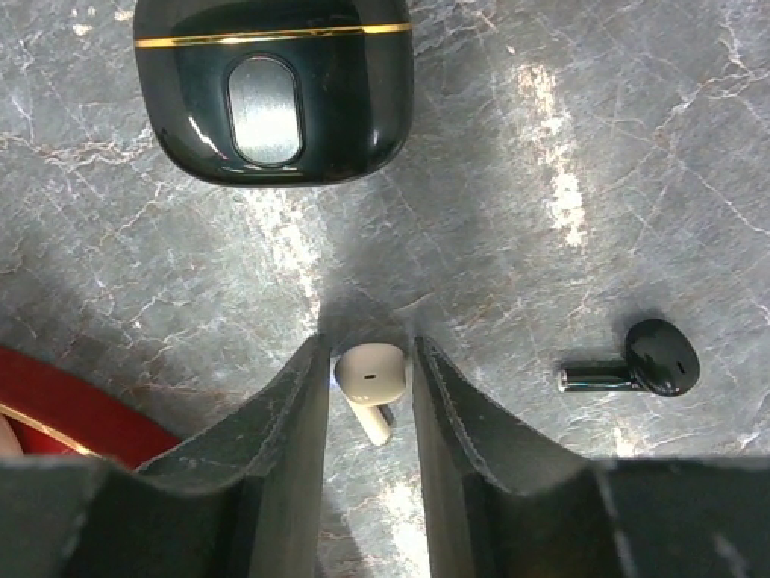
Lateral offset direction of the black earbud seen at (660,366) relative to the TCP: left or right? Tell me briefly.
To line up with the black earbud seen at (660,366), the gripper must shift right.
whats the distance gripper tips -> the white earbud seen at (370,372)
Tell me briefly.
The distance from the fingertips to the white earbud seen at (370,372) is 6 millimeters.
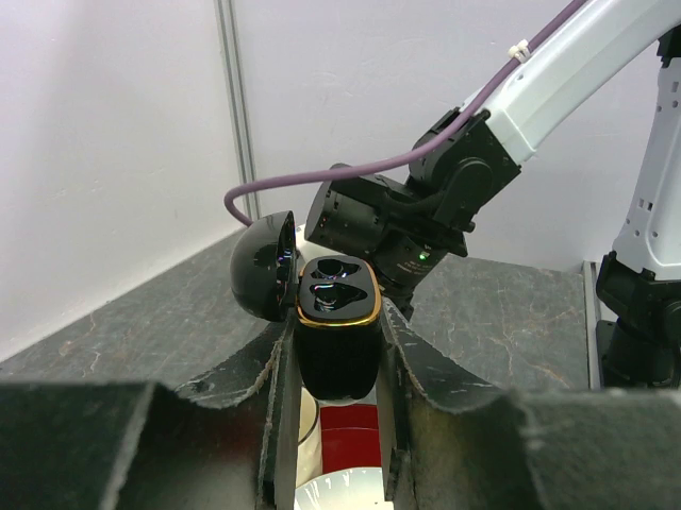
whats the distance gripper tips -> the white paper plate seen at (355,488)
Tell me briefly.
The distance from the fingertips to the white paper plate seen at (355,488) is 240 millimeters.
